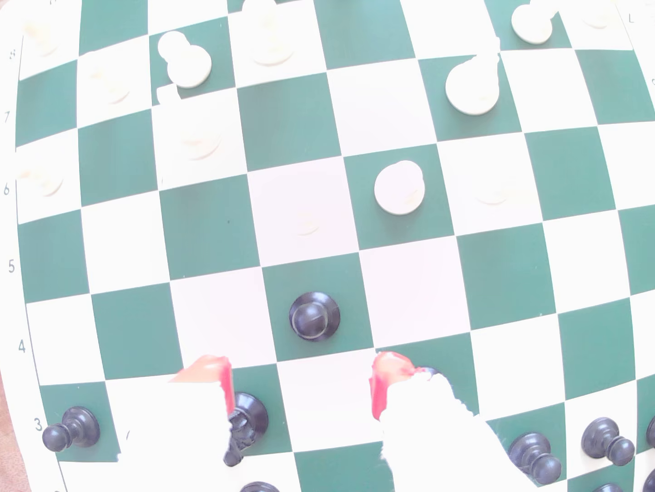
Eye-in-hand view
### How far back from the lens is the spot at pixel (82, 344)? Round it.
21 cm.

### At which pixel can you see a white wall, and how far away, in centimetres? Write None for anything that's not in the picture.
None

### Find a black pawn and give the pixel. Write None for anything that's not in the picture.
(314, 315)

